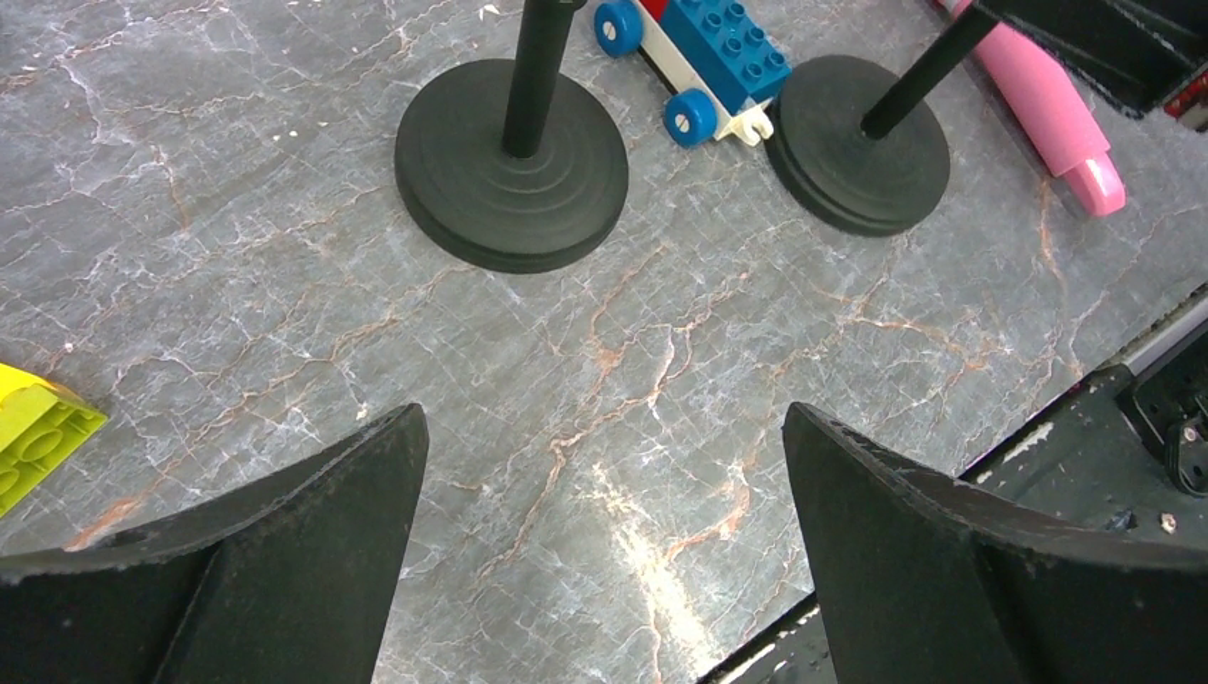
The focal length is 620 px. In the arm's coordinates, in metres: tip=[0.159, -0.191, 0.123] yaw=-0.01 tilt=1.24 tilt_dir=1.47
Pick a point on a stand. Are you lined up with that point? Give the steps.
Stand: pixel (509, 148)
Going straight down, the gripper lands at: (536, 481)
Offset right in the picture ~ -0.021 m
Offset up in the picture ~ 0.141 m
Picture right, in the arm's axes = (cos(yaw), sin(yaw)) = (cos(-0.01), sin(-0.01)) = (1.000, -0.010)
Picture up, in the arm's axes = (-sin(yaw), cos(yaw)) = (0.010, 1.000)
Move = offset right * picture right + offset up * picture up = -0.021 * (1.000, -0.010) + 0.141 * (0.010, 1.000) = (-0.020, 0.141) m
New position = tip + move = (0.159, -0.191) + (-0.020, 0.141) = (0.139, -0.050) m
Distance to move = sqrt((-0.020)**2 + 0.141**2) = 0.142 m
Lined up (within 0.02 m)? 0.142 >= 0.02, so no
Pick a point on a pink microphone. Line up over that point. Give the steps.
Pink microphone: pixel (1042, 96)
Going straight down, the gripper lands at: (536, 481)
Offset right in the picture ~ 0.305 m
Offset up in the picture ~ 0.242 m
Picture right, in the arm's axes = (cos(yaw), sin(yaw)) = (cos(-0.01), sin(-0.01)) = (1.000, -0.010)
Picture up, in the arm's axes = (-sin(yaw), cos(yaw)) = (0.010, 1.000)
Move = offset right * picture right + offset up * picture up = 0.305 * (1.000, -0.010) + 0.242 * (0.010, 1.000) = (0.307, 0.239) m
New position = tip + move = (0.159, -0.191) + (0.307, 0.239) = (0.466, 0.048) m
Distance to move = sqrt(0.307**2 + 0.239**2) = 0.389 m
Lined up before the move (within 0.02 m)? 0.389 >= 0.02, so no
